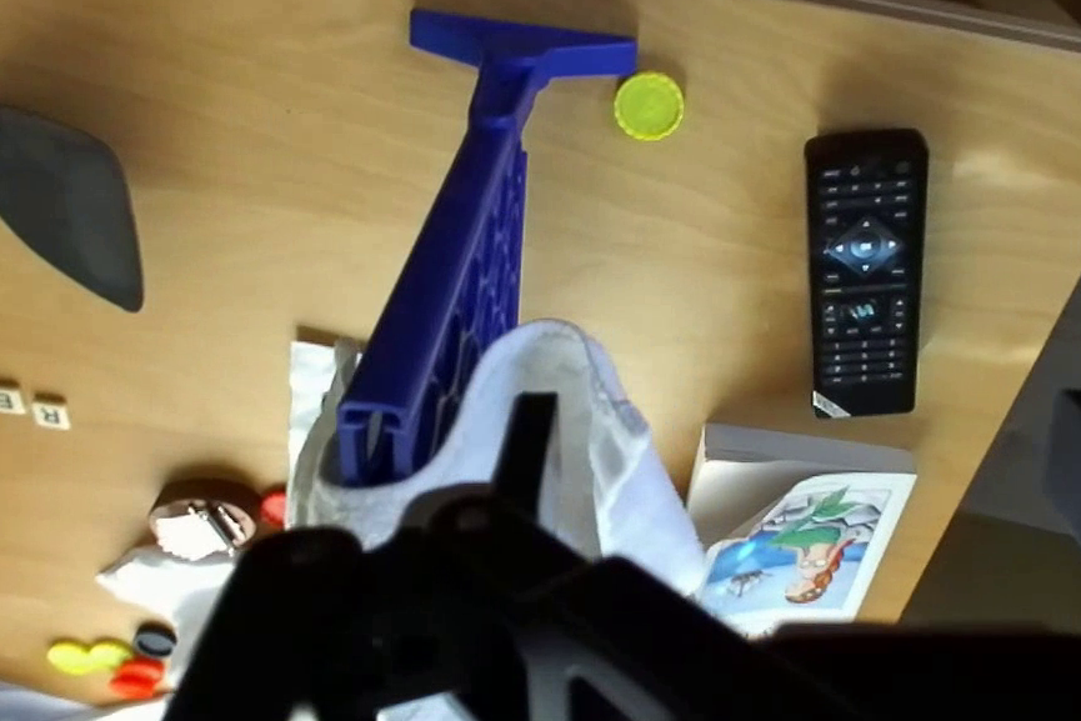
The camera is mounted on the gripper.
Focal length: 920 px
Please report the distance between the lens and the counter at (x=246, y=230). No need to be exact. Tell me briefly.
48 cm from the camera.

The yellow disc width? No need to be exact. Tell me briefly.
Approximately 3 cm.

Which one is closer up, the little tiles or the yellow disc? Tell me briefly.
Closer: the yellow disc

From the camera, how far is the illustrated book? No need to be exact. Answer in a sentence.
It's roughly 56 cm from the lens.

